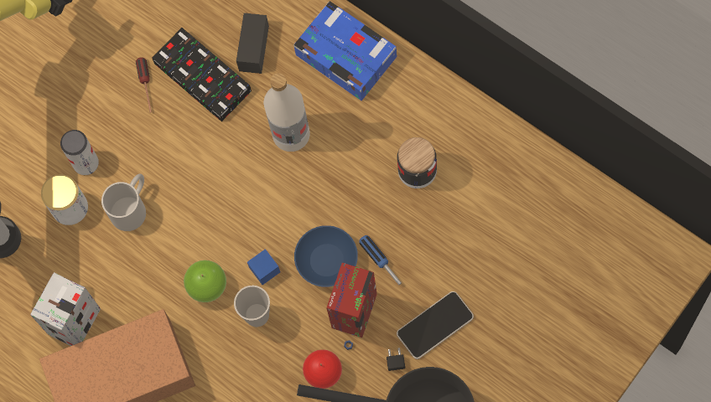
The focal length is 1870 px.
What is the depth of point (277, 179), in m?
3.749
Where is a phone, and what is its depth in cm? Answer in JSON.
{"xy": [434, 325], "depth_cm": 363.6}
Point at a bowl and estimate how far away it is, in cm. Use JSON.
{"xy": [324, 255], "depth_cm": 369.4}
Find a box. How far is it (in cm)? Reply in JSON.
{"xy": [201, 74], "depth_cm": 378.5}
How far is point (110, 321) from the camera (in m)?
3.679
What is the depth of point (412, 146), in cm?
364.5
